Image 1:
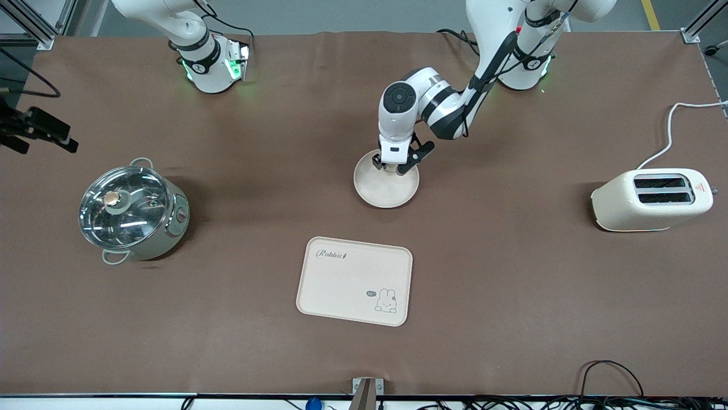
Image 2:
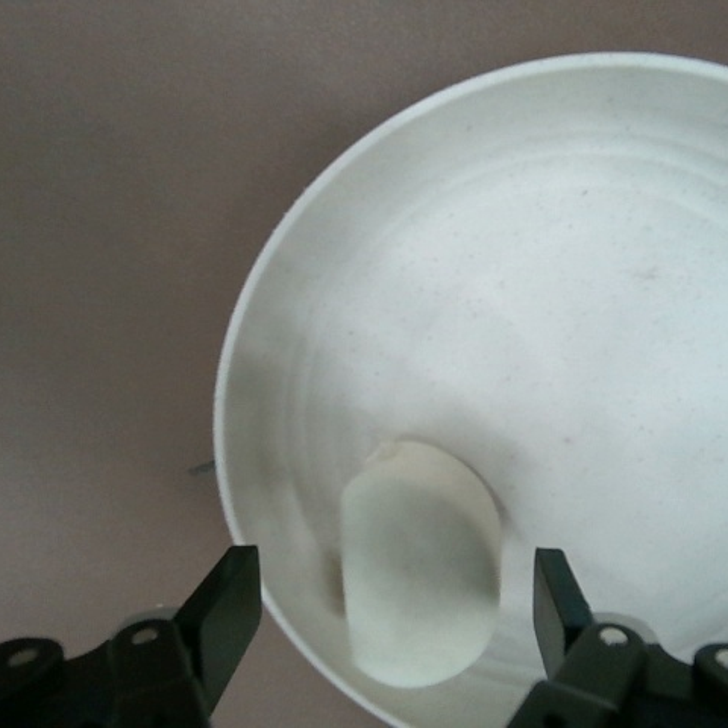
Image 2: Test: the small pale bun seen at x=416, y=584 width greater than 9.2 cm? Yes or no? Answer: No.
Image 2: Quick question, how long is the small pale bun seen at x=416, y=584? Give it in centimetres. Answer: 6.9 cm.
